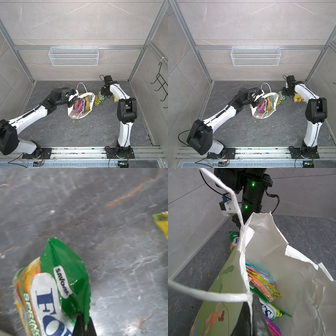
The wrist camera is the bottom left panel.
Question: Between the green pouch located at (x=51, y=294) and the point at (x=18, y=192), which is nearer the lens?
A: the point at (x=18, y=192)
B: the green pouch located at (x=51, y=294)
Answer: B: the green pouch located at (x=51, y=294)

Question: Between the point at (x=125, y=245) and the point at (x=13, y=320), which is nearer the lens?
A: the point at (x=13, y=320)
B: the point at (x=125, y=245)
Answer: B: the point at (x=125, y=245)

Question: Where along the depth axis is the point at (x=81, y=251), counting from the camera?
A: 0.180 m
B: 0.105 m
Answer: A: 0.180 m

Question: What depth would a depth sensor at the camera report for the point at (x=137, y=321)?
A: 0.070 m
B: 0.177 m
C: 0.282 m
D: 0.111 m
Answer: B: 0.177 m

Question: Measure how far the green pouch located at (x=51, y=294) and the point at (x=137, y=321) are from each other.
A: 0.278 m
B: 0.048 m
C: 0.155 m
D: 0.086 m
Answer: C: 0.155 m

